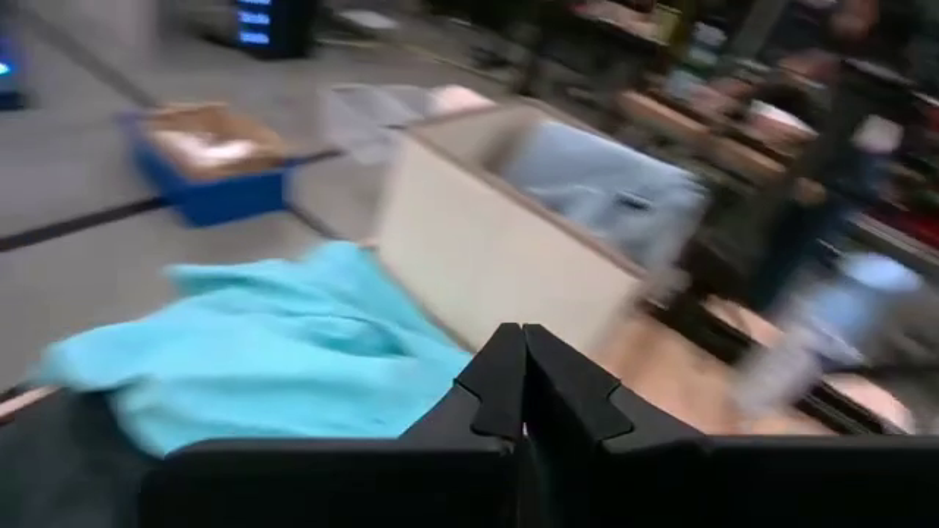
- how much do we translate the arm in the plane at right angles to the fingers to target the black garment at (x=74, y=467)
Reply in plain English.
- Needs 298 mm left and 193 mm down to point at the black garment at (x=74, y=467).
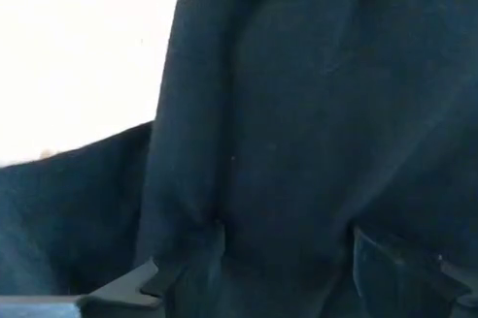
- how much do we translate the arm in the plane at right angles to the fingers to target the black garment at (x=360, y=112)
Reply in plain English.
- Needs 21 mm right and 42 mm up to point at the black garment at (x=360, y=112).
